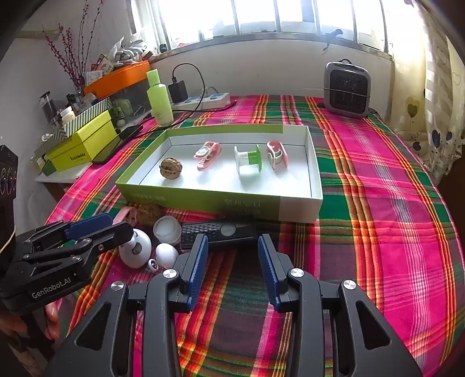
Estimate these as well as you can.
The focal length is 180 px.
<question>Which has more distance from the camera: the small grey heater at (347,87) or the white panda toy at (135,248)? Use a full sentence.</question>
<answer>Between the white panda toy at (135,248) and the small grey heater at (347,87), the one lying at greater depth is the small grey heater.</answer>
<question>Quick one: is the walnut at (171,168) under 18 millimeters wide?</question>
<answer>no</answer>
